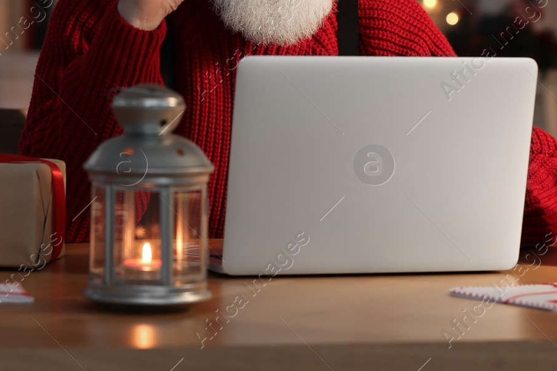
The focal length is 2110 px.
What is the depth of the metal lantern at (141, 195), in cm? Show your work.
Endpoints: (148, 83), (148, 305)
Physical size ≈ 20.2 cm
Size in pixels = 305 - 83 = 222 px
Depth = focal length · physical size / size in pixels = 2110 · 20.2 / 222 = 192.0 cm
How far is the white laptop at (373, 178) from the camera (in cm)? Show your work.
Endpoints: (229, 165), (527, 165)
Physical size ≈ 29.1 cm
Size in pixels = 527 - 229 = 298 px
Depth = focal length · physical size / size in pixels = 2110 · 29.1 / 298 = 206.0 cm
